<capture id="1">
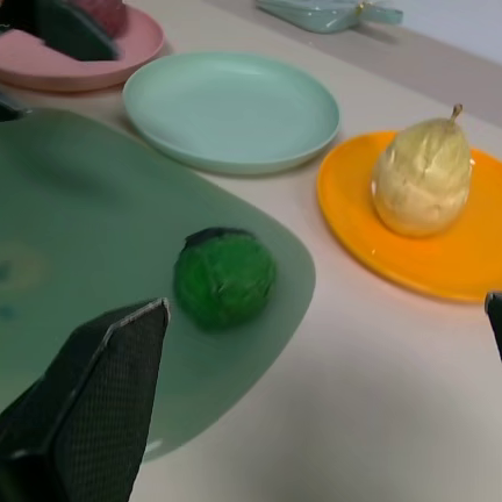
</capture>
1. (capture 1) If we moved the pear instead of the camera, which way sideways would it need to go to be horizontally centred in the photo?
left
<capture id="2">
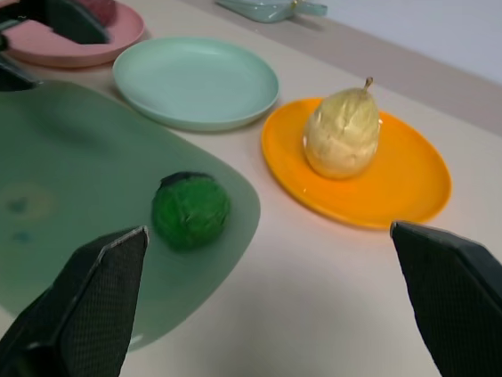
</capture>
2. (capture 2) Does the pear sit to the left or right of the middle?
right
